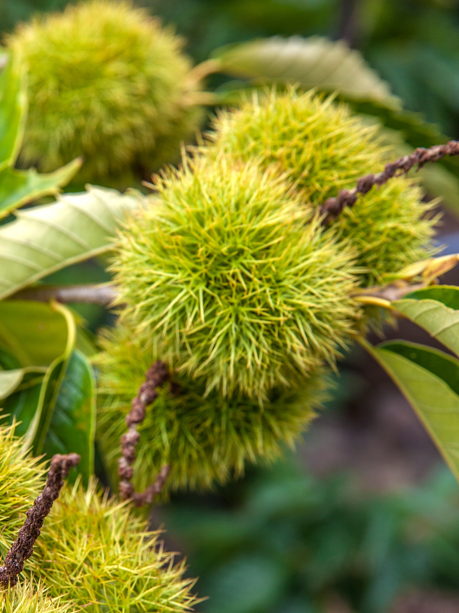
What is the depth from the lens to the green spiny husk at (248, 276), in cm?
39.5
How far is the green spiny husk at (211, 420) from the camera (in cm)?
42.5
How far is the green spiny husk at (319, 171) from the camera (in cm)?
42.1
